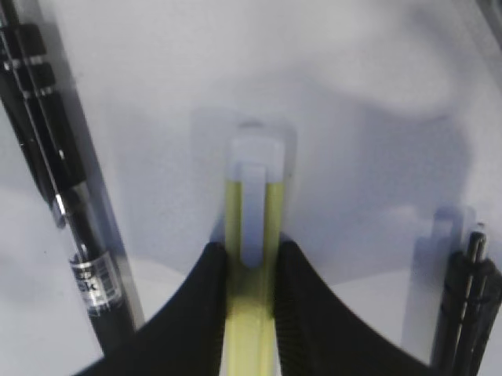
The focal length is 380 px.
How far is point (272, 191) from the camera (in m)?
0.110
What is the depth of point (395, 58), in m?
0.094
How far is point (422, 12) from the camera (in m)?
0.090
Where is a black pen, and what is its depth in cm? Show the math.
Position in the image: (32, 101)
Opposite edges: (36, 182), (82, 167)
Size in pixels = sqrt((82 - 36)^2 + (182 - 167)^2) = 48 px
Actual size ≈ 1.3 cm
Depth = focal length * actual size / size in pixels = 380 * 1.3 / 48 = 10.3 cm
